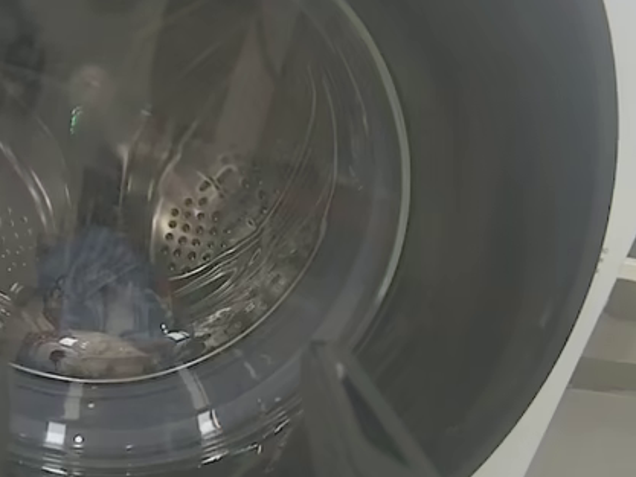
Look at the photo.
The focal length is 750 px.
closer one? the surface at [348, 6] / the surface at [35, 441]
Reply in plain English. The surface at [348, 6], it seems.
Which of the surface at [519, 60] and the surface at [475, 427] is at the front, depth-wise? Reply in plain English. Closer: the surface at [519, 60]
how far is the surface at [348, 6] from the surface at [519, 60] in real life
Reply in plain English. It's about 81 mm.
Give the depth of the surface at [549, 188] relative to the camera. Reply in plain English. I'd say 387 mm.
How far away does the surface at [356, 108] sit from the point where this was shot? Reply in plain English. The surface at [356, 108] sits about 385 mm away.
